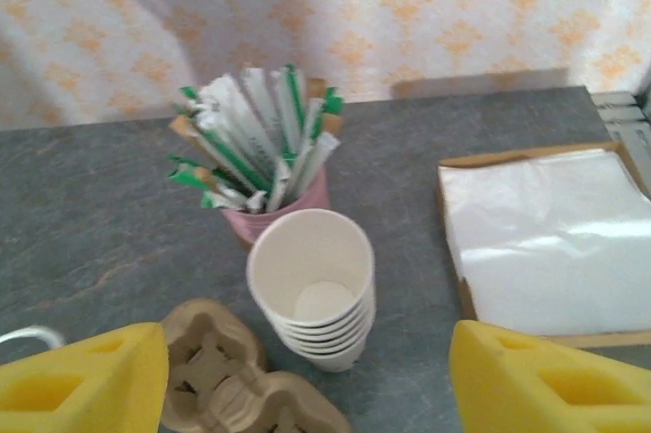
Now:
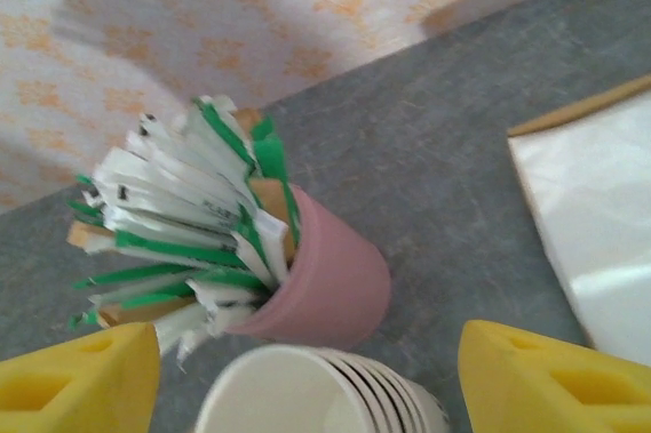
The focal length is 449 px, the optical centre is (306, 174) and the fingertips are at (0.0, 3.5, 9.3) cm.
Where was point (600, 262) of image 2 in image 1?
[478, 243]
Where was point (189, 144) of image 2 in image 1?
[272, 90]
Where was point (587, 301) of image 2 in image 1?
[468, 263]
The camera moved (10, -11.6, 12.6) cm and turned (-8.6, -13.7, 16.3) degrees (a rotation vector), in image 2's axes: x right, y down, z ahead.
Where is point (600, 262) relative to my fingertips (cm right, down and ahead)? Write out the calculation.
Match in image 1: (478, 243)
Lens distortion: small
Corrected for the turn = (478, 243) rotated by (8.6, 13.7, -16.3) degrees = (619, 106)
Disparity in y = 106 - 262 = -156 px
Pixels from centre = 106 - 174 = -68 px
Depth = (focal length * move down - pixels from centre * move ahead) / disparity = (449 * (-11.6) - (-68) * 12.6) / (-156) = (-5208.4 - (-856.8)) / (-156) = -4351.6 / (-156) = 27.9 cm
Right of the camera: about 18.5 cm
Down from the camera: about 5.5 cm
From the fingertips = (right, down, depth) - fingertips = (18.5, 5.5, 27.9) - (0.0, 3.5, 9.3) = (18.5, 2.0, 18.6) cm
Between the fingers? no
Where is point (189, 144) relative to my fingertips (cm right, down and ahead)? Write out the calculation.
Match in image 1: (272, 90)
Lens distortion: small
Corrected for the turn = (272, 90) rotated by (8.6, 13.7, -16.3) degrees = (346, 16)
Disparity in x = 346 - 189 = 157 px
Pixels from centre = 346 - 306 = 40 px
Depth = (focal length * move right - pixels from centre * move ahead) / disparity = (449 * 10 - 40 * 12.6) / 157 = (4490 - 504) / 157 = 3986 / 157 = 25.4 cm
Right of the camera = (x - centre x) * depth / focal length = (189 - 306) * 25.4 / 449 = -6.6 cm
Down from the camera = (y - centre y) * depth / focal length = (144 - 174) * 25.4 / 449 = -1.7 cm
From the fingertips = (right, down, depth) - fingertips = (-6.6, -1.7, 25.4) - (0.0, 3.5, 9.3) = (-6.6, -5.2, 16.1) cm
Between the fingers? no
